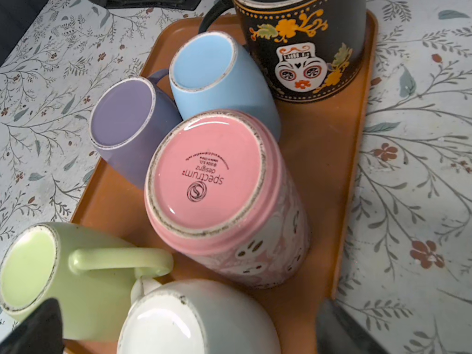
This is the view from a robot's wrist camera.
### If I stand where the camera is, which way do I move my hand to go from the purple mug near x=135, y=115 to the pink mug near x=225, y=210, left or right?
right

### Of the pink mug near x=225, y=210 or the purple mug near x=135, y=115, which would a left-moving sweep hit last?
the purple mug

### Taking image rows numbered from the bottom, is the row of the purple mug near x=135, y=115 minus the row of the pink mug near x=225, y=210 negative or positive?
positive

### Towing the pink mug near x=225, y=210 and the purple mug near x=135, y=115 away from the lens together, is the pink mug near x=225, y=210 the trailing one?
yes

